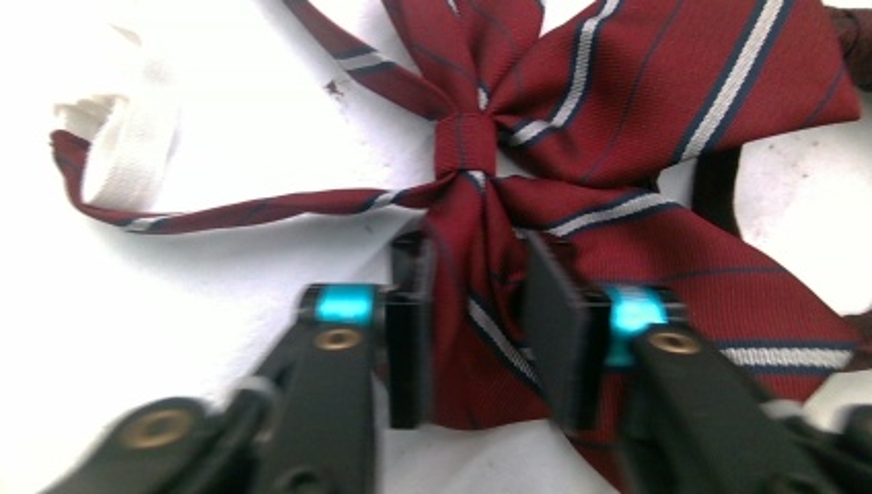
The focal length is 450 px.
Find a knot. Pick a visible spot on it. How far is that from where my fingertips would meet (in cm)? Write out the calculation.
Where the fingertips would meet: at (474, 276), depth ≈ 11.4 cm
Knot: at (463, 128), depth ≈ 10.0 cm
Forward = object depth − fingertip depth = 10.0 − 11.4 = -1.4 cm
Right of the fingertips ≈ -0.3 cm
Down from the fingertips ≈ -3.4 cm
Total distance = √(forward² + right² + down²) = √((-1.4)² + (-0.3)² + (-3.4)²) = 3.7 cm
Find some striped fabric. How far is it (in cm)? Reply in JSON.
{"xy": [646, 87], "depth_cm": 9.9}
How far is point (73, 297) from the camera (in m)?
0.112
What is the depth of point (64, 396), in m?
0.106
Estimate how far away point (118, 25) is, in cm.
13.1
